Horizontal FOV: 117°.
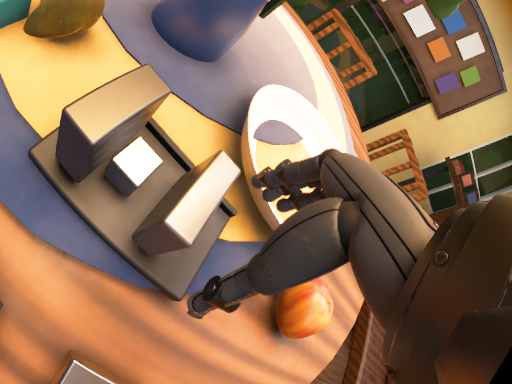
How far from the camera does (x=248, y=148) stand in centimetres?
26.8

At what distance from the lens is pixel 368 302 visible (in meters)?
0.063

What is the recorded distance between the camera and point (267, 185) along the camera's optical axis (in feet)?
0.561

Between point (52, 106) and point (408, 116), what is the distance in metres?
3.053

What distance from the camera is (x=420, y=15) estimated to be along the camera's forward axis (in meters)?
1.616

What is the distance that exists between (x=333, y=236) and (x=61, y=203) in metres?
0.189

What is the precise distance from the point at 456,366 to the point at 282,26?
30.29 inches

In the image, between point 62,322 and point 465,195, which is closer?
point 62,322

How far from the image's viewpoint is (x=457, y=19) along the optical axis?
144.6 cm

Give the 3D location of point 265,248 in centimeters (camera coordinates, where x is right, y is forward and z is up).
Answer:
(0.4, 9.2, -2.1)

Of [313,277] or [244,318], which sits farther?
[244,318]

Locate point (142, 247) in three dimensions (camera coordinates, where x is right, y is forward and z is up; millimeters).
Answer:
(-89, 179, -44)

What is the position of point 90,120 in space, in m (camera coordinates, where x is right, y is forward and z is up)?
(-0.095, 0.117, 0.041)

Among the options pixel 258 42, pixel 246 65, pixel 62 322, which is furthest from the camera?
pixel 258 42

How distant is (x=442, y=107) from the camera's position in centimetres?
213.4

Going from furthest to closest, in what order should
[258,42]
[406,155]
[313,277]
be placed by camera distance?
[406,155]
[258,42]
[313,277]

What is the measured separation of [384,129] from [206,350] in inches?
118.93

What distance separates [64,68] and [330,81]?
0.771 meters

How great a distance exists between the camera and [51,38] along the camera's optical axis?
158 mm

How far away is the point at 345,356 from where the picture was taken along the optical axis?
168.3 cm

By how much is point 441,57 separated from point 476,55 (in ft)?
1.463

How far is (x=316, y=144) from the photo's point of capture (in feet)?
1.529

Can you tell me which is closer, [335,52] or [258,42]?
[258,42]
